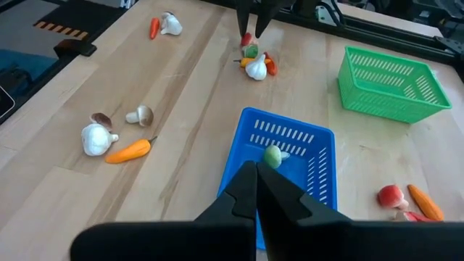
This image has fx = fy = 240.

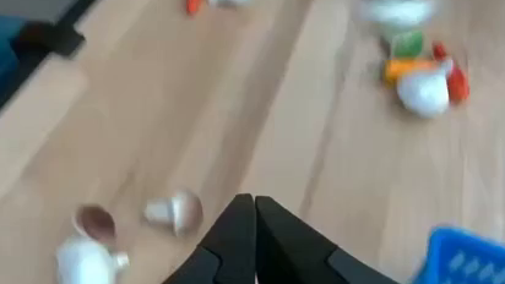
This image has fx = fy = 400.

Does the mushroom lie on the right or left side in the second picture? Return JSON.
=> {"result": "left"}
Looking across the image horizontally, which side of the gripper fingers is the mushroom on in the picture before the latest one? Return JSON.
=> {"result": "left"}
